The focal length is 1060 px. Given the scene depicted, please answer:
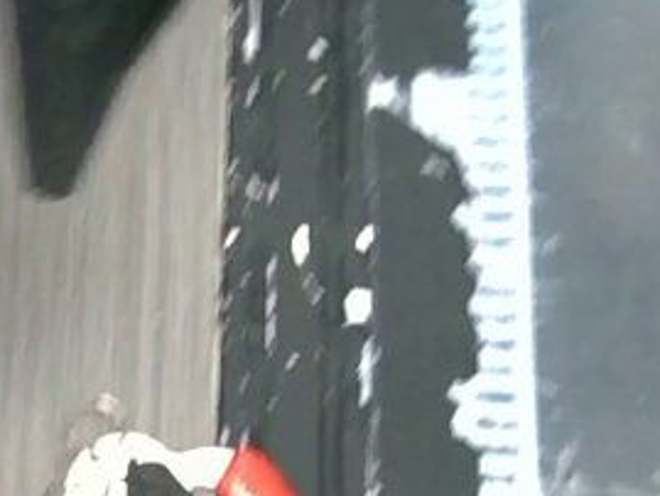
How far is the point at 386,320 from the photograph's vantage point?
445mm

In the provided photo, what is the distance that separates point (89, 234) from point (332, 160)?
10.7cm

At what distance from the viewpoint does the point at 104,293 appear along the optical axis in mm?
416

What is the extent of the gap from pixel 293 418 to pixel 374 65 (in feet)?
0.521

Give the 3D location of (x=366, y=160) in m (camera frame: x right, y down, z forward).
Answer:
(0.013, -0.036, 0.465)

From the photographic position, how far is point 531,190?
1.581 feet

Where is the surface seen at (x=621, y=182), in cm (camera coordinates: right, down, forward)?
(11.9, -2.6, 49.5)

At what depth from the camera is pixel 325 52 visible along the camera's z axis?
0.477 metres

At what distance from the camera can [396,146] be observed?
1.545 feet

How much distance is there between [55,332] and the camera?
0.406 m

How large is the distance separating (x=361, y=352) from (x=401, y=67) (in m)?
0.128

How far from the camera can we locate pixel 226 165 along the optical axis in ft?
1.472

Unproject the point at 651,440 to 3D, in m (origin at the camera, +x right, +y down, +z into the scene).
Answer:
(0.124, 0.078, 0.460)

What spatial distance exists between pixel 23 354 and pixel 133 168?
0.091 m

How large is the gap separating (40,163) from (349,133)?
0.275 m

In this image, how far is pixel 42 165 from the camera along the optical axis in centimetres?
20.2

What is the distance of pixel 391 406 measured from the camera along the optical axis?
434mm

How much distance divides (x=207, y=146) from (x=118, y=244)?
5.8 cm
